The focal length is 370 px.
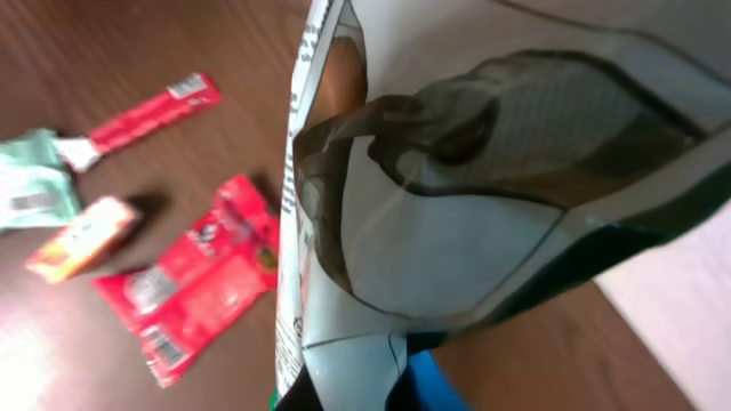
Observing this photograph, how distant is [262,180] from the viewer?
0.39 m

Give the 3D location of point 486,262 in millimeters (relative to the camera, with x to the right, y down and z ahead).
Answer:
(25, 12, 75)

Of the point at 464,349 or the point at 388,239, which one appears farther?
the point at 464,349

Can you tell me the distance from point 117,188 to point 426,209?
0.36 m

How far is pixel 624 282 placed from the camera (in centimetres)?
47.8

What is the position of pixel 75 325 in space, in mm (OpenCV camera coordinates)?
(-250, 107, 321)

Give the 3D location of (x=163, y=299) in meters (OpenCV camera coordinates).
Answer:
(-0.166, 0.080, 0.308)

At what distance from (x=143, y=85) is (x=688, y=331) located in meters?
0.69

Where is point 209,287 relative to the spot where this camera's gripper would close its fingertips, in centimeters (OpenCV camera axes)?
(-13.4, 3.9, 23.1)

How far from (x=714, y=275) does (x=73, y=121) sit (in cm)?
65.6

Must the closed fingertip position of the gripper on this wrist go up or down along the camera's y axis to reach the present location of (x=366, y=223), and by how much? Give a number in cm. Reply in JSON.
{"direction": "up", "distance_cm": 3.1}

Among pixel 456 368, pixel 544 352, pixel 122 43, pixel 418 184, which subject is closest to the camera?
pixel 418 184

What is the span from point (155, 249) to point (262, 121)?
164 mm

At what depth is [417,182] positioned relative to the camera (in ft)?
0.25

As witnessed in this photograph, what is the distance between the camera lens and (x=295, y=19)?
1.382 feet

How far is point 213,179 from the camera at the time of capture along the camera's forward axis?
371 millimetres

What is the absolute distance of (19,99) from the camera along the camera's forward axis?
1.078ft

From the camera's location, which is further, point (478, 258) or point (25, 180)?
point (25, 180)

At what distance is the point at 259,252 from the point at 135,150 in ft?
0.51

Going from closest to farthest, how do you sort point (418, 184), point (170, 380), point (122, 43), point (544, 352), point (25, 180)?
point (418, 184) → point (25, 180) → point (170, 380) → point (122, 43) → point (544, 352)

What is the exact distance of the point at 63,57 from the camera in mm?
343

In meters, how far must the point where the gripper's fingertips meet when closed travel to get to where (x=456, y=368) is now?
0.38

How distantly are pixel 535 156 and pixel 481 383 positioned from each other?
0.44 metres

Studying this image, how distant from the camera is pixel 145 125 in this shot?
348 mm

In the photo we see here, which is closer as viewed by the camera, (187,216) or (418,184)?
(418,184)

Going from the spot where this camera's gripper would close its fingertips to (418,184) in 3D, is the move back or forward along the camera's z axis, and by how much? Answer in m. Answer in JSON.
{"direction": "back", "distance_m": 0.020}

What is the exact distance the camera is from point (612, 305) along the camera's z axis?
51.8cm
